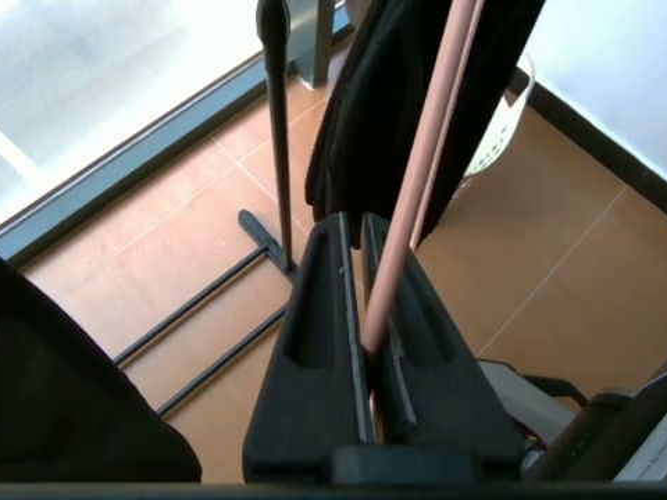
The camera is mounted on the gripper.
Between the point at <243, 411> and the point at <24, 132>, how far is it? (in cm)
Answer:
about 86.8 centimetres
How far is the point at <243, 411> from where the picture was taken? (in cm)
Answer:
about 103.2 centimetres
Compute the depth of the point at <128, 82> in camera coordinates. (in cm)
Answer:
about 116.5 centimetres
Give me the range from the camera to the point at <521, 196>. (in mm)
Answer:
about 1301 millimetres
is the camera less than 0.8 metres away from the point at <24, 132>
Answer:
no
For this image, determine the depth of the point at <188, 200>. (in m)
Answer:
about 1.216 metres
